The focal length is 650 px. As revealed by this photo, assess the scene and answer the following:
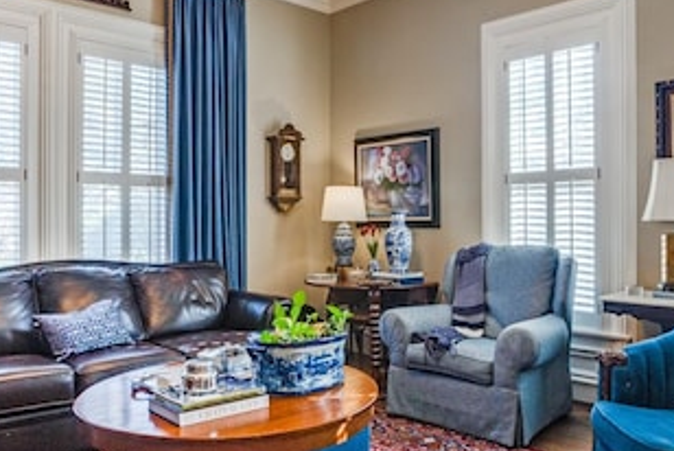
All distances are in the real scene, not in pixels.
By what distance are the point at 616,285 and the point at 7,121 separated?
12.5 feet

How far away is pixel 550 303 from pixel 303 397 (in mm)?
1933

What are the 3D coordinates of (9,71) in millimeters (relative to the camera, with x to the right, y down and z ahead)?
(-1984, -938, 4000)

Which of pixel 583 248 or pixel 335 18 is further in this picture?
pixel 335 18

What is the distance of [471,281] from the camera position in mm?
4001

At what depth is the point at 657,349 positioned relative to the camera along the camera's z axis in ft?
8.73

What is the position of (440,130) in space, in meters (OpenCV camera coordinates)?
(0.78, -0.71, 4.81)

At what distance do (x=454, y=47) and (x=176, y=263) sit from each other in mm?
2530

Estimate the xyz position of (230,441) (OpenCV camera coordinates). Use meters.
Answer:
(-0.31, 0.64, 1.93)

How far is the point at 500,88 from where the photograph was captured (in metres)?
4.43

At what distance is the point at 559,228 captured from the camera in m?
4.12

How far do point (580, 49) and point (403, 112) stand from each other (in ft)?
4.89

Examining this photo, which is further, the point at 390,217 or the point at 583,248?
the point at 390,217

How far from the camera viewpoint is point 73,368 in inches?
127

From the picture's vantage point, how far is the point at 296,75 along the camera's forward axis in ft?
17.9

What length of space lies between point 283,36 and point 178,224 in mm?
1865

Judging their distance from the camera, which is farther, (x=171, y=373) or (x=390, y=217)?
(x=390, y=217)

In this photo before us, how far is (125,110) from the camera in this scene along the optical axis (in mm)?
4498

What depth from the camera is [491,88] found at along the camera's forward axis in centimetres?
447

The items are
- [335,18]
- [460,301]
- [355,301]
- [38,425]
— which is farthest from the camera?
[335,18]

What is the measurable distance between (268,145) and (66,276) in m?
1.98

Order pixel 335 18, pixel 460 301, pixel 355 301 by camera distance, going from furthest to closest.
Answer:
pixel 335 18 > pixel 355 301 > pixel 460 301

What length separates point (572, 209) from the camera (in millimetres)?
4057
